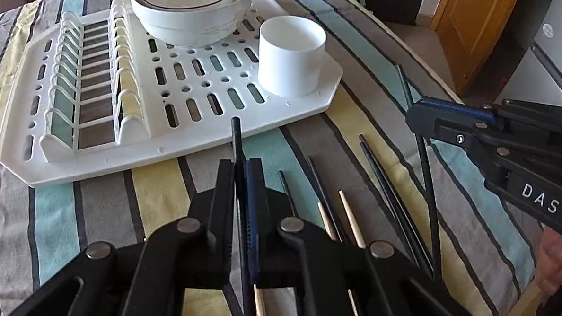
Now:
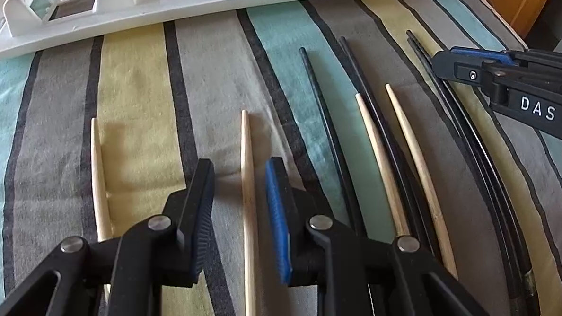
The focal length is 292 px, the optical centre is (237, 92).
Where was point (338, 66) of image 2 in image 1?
[306, 181]
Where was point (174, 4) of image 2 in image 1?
[183, 141]
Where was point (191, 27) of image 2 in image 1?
[197, 157]
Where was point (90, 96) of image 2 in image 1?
[135, 219]
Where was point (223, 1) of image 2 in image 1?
[220, 139]
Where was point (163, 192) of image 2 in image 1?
hidden
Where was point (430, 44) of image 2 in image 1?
[379, 144]
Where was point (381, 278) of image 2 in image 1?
on the gripper
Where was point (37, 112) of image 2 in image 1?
[95, 233]
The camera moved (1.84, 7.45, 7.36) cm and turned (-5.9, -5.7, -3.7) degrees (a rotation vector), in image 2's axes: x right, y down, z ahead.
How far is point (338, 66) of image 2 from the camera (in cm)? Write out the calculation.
In image 1: (306, 181)
Lens distortion: too large to triangulate
Depth by eye ≈ 17.2 cm
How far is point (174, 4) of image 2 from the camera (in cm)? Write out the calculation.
In image 1: (183, 141)
Lens distortion: small
Corrected for the turn = (183, 141) rotated by (5.9, 5.7, 3.7) degrees = (211, 107)
Parallax in y = 107 - 4 = 103 px
Pixels from centre = 107 - 92 = 15 px
Depth = (focal length · move down - pixels from centre · move ahead) / parallax = (292 · 7.45 - 15 · 7.36) / 103 = (2175.4 - 110.4) / 103 = 2065 / 103 = 20.0 cm
